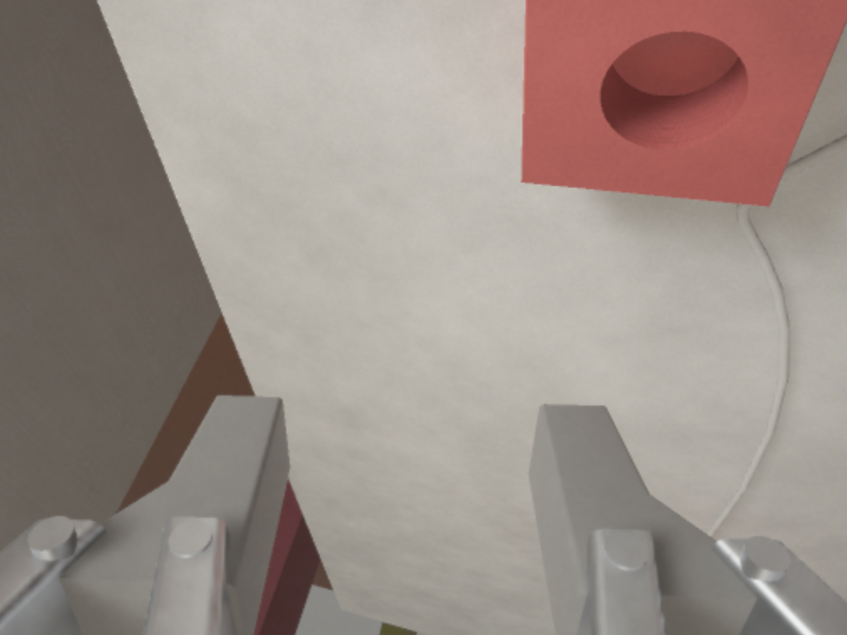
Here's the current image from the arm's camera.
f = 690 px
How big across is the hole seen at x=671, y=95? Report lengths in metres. 0.032
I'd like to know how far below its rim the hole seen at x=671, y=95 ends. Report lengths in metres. 0.022
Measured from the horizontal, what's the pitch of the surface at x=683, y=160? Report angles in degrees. 0
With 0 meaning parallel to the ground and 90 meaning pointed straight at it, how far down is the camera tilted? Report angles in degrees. 34
